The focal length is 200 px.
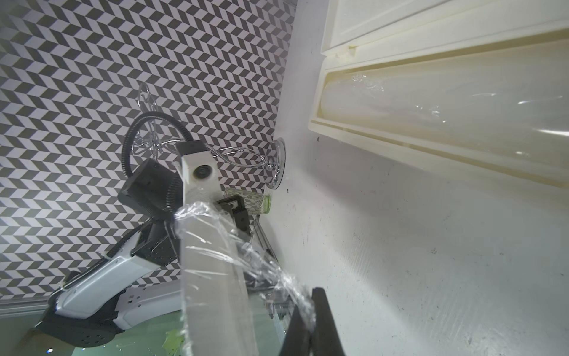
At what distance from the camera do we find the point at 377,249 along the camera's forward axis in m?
0.231

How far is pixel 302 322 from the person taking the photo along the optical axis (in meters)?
0.073

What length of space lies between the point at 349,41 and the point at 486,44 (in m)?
0.109

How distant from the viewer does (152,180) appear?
28.6 cm

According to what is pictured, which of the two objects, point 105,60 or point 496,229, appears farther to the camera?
point 105,60

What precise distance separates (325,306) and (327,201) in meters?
0.255

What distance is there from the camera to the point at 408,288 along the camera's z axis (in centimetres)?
19.6

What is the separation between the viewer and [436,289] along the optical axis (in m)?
0.175

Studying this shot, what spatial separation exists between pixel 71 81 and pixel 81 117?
79 millimetres

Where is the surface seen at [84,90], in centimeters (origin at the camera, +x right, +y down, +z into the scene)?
(-50.7, -21.1, 49.4)

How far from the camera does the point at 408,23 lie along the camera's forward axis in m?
0.147

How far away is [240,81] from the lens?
0.625 meters

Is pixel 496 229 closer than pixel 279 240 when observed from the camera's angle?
Yes

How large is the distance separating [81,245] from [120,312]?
0.344 m

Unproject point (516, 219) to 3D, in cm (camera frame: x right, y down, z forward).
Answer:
(15.9, 2.5, 13.8)

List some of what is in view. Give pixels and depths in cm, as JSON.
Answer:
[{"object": "roll", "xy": [431, 101], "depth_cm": 15.3}]

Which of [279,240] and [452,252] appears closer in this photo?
[452,252]

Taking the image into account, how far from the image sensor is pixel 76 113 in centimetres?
49.9
